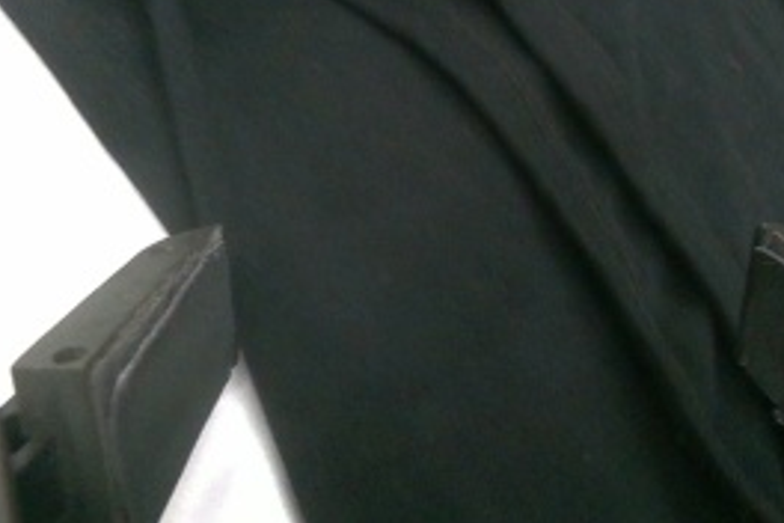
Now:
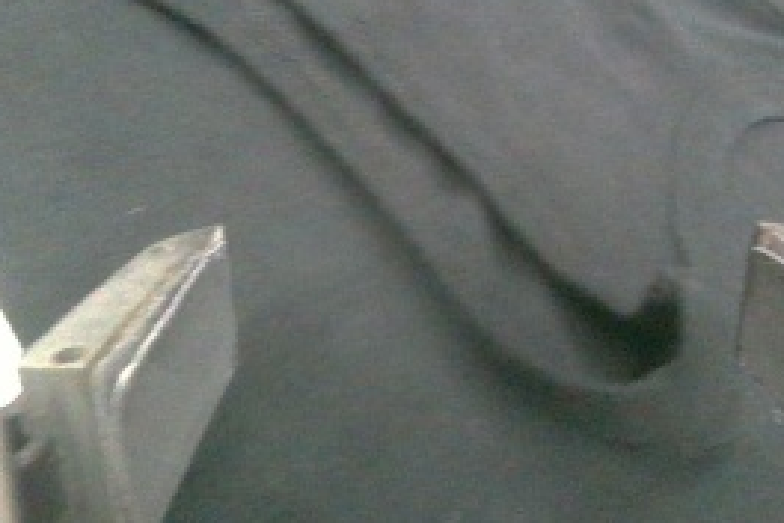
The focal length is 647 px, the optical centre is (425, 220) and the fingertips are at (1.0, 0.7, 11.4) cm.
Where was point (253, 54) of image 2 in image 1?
[506, 120]
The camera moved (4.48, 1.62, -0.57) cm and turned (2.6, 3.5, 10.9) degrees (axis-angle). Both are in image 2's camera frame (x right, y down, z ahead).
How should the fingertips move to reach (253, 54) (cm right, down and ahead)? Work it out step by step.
Match in image 1: (506, 120)
Lens distortion: small
Corrected for the turn = (506, 120) rotated by (-2.6, -3.5, -10.9) degrees = (449, 141)
Parallax in x = 449 - 253 = 196 px
Pixels from centre = 449 - 425 = 24 px
Depth = (focal length * move right - pixels from centre * move ahead) / parallax = (647 * 4.48 - 24 * (-0.57)) / 196 = (2898.56 - (-13.68)) / 196 = 2912.24 / 196 = 14.9 cm
Right of the camera = (x - centre x) * depth / focal length = (253 - 425) * 14.9 / 647 = -4.0 cm
Down from the camera = (y - centre y) * depth / focal length = (54 - 220) * 14.9 / 647 = -3.8 cm
From the fingertips = (right, down, depth) - fingertips = (-4.0, -3.8, 14.9) - (1.0, 0.7, 11.4) = (-5.0, -4.5, 3.5) cm
Between the fingers? no
